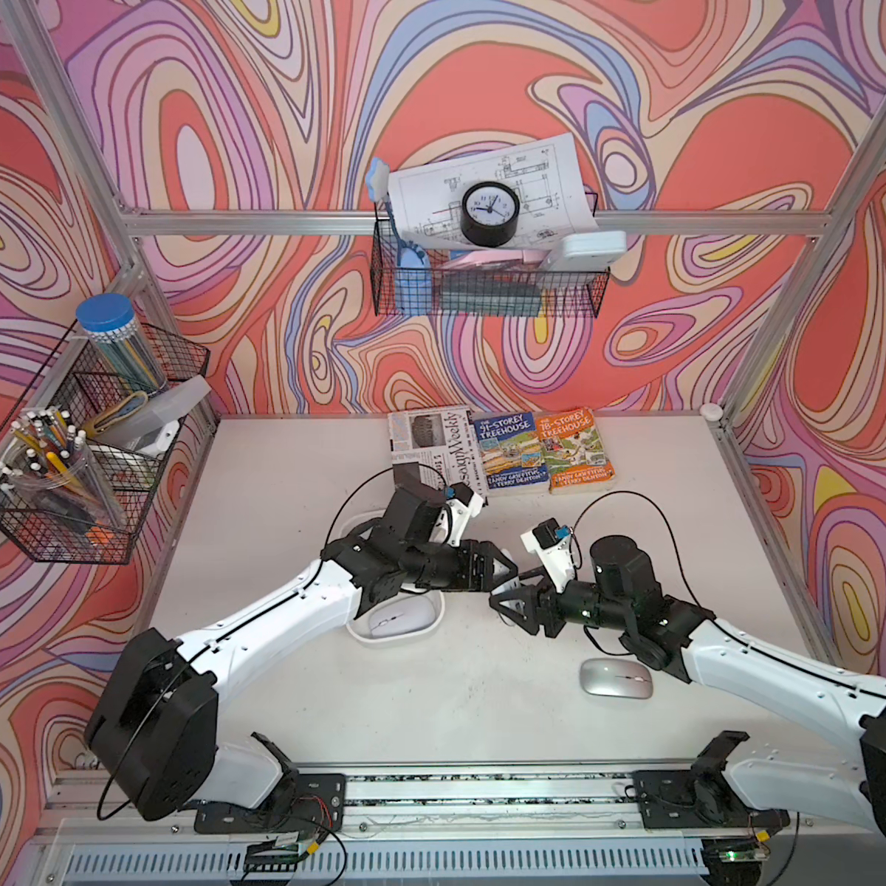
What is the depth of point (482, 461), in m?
1.099
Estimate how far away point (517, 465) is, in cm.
110.9
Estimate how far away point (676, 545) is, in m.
0.684
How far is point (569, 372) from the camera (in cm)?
118.6
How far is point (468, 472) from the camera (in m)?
1.075
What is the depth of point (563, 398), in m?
1.230
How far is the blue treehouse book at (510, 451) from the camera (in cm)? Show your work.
Actual size ~ 12.5 cm
Edge pixels: (481, 457), (540, 445)
Size in the image = sqrt((540 - 481)**2 + (457 - 445)**2) = 60 px
Focal length ~ 540 px
Depth = focal length * actual size / size in the image = 540 * 12.5 / 60 = 112.5 cm
